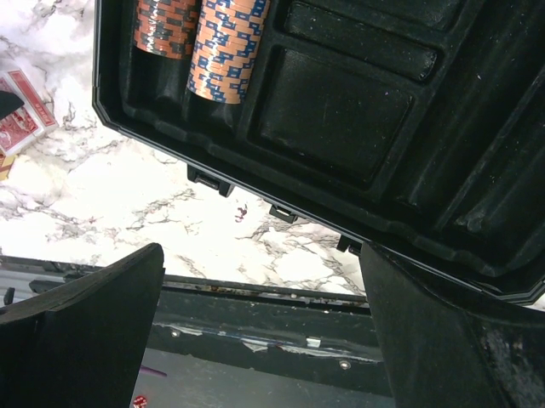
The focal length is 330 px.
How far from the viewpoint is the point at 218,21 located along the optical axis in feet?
0.627

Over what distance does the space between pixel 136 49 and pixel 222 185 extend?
0.368 feet

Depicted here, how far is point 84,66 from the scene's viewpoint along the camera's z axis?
30.9 centimetres

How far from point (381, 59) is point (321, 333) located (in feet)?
0.945

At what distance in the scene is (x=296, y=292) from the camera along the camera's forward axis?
356mm

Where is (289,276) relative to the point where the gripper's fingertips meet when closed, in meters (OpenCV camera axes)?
(0.020, 0.054, 0.198)

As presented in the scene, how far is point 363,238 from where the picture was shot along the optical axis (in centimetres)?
21.4

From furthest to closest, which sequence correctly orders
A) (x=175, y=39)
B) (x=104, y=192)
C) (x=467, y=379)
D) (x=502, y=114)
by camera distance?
(x=104, y=192) > (x=175, y=39) > (x=502, y=114) > (x=467, y=379)

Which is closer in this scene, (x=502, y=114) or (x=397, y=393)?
(x=397, y=393)

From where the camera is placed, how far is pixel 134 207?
1.245 ft

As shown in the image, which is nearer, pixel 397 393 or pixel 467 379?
pixel 467 379

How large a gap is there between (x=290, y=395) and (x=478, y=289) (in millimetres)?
337

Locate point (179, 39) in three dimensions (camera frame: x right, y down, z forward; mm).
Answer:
(-62, -107, 213)

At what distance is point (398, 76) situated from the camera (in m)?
0.197

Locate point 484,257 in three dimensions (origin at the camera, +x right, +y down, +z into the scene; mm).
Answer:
(132, 32, 208)

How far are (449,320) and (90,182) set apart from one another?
405 mm

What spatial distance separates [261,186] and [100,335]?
0.482ft

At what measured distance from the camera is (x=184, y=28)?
0.691 ft

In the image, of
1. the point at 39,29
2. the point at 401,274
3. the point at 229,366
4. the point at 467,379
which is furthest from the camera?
the point at 229,366

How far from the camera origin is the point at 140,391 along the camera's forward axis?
2.028 feet

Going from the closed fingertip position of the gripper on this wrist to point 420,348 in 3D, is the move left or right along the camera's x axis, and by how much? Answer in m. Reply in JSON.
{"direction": "right", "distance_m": 0.045}

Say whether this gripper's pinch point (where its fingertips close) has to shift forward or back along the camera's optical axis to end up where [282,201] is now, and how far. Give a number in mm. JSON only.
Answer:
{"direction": "forward", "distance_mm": 73}

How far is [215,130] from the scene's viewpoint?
0.248m

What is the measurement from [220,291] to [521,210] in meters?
0.313

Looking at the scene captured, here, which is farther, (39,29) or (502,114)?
(39,29)

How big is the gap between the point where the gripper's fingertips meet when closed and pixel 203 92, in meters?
0.118

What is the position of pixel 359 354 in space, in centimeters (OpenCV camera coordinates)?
(9.3, 16.2, 36.3)
